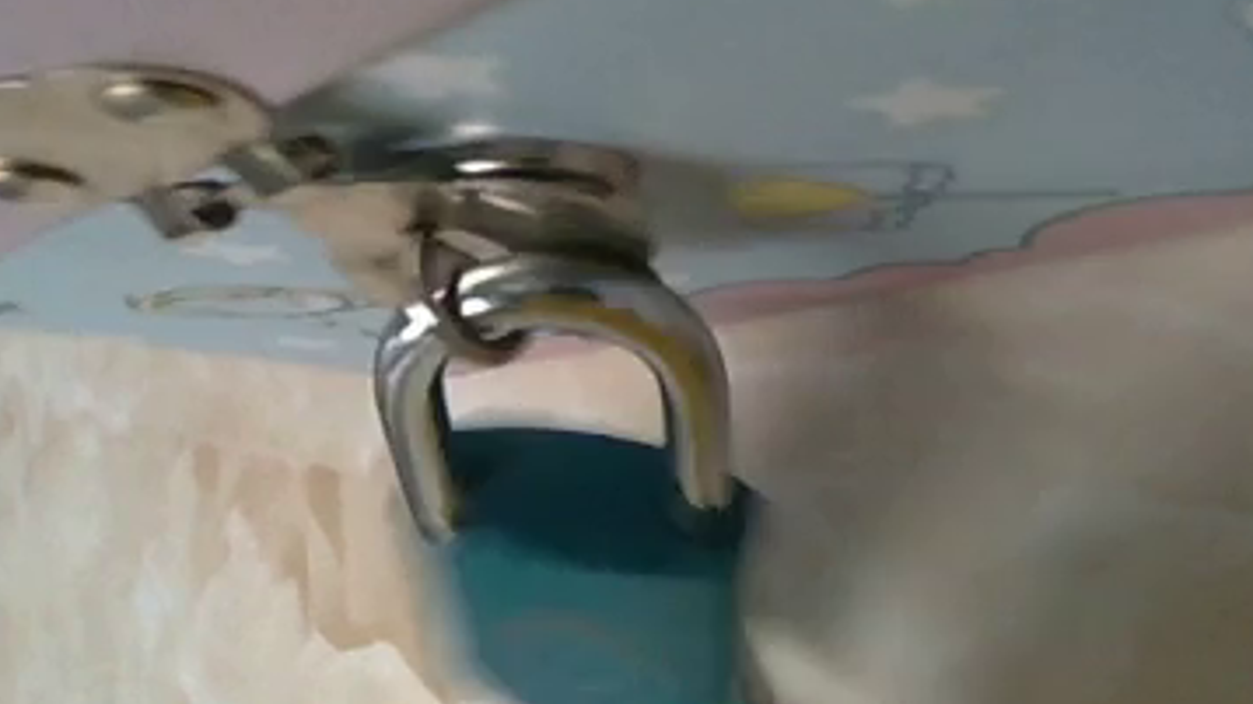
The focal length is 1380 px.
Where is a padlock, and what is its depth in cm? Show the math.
Pixel: (586, 548)
Opposite edges: (424, 534), (729, 455)
Size in pixels = √((729 - 424)² + (534 - 455)²) = 315 px
Actual size ≈ 2.4 cm
Depth = focal length · actual size / size in pixels = 1380 · 2.4 / 315 = 10.5 cm
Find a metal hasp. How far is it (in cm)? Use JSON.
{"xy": [523, 295], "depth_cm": 8.4}
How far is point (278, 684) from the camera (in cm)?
17.5
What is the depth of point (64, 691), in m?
0.225
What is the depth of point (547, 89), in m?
0.065
